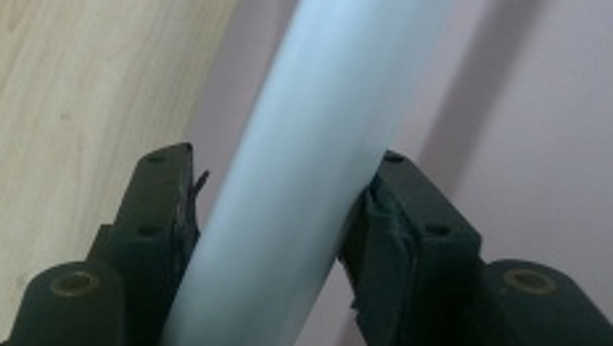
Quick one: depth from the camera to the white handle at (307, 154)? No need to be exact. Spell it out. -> Eight centimetres
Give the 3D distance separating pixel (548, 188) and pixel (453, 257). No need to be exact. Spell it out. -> Fifteen centimetres
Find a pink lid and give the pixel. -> No pink lid in this image
